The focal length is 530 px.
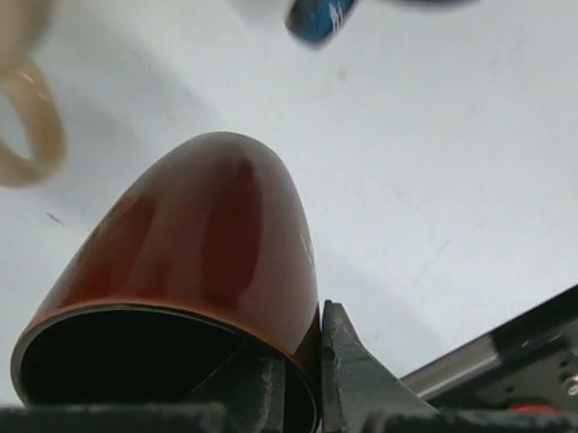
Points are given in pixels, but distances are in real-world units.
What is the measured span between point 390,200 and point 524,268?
97 millimetres

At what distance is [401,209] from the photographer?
0.926ft

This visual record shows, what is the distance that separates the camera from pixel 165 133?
0.261 m

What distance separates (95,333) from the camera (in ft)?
0.440

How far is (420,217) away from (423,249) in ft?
0.076

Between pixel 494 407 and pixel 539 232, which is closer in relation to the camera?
pixel 539 232

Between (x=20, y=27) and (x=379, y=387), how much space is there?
0.156m

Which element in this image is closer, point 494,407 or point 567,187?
point 567,187

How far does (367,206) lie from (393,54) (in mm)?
80

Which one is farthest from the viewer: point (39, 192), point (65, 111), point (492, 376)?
point (492, 376)

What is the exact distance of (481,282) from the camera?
0.310 meters

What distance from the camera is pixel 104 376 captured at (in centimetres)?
13.4

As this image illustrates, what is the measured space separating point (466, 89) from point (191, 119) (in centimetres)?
12.9

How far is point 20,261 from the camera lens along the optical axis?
0.310 meters

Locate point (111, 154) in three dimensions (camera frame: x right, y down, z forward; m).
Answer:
(-0.088, -0.030, 0.268)

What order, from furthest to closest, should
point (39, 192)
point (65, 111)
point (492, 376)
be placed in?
1. point (492, 376)
2. point (39, 192)
3. point (65, 111)

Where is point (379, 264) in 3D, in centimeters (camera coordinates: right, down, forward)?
(5.3, 2.8, 30.5)

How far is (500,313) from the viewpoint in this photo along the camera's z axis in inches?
12.79

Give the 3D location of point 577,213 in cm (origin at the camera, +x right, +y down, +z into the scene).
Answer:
(15.8, -0.2, 28.1)

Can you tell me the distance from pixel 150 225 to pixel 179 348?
48 millimetres

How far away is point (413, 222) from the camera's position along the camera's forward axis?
0.287 metres

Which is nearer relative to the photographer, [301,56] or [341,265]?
[301,56]

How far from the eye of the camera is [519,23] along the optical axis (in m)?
0.226
